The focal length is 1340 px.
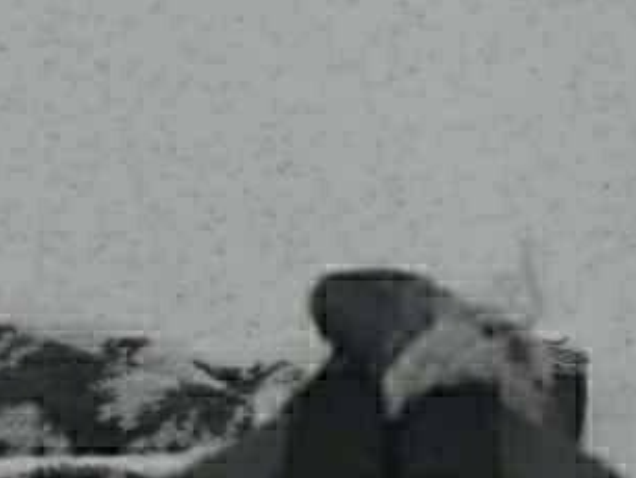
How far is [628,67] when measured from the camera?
345 millimetres

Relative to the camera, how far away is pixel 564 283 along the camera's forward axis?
30.7 cm

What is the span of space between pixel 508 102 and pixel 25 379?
0.455 ft

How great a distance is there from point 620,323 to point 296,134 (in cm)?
10.2

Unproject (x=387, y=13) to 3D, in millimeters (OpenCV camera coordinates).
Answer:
(19, -63, 372)

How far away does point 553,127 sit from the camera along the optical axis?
1.104ft

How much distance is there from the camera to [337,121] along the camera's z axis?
0.35 m

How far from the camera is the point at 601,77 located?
1.131 ft

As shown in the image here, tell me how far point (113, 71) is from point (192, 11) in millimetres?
30

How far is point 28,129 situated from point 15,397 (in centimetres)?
8.6

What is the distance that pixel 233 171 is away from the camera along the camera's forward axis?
0.35m

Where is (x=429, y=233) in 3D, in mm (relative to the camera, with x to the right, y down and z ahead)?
(27, -1, 323)

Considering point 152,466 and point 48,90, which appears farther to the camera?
point 48,90

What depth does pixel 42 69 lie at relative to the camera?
14.96 inches

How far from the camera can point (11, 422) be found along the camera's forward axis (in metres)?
0.31

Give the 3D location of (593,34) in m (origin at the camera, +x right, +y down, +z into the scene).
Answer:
(0.074, -0.055, 0.355)

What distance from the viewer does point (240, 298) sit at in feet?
1.05

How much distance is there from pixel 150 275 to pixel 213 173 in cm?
3.4

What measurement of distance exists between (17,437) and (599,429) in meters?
0.13
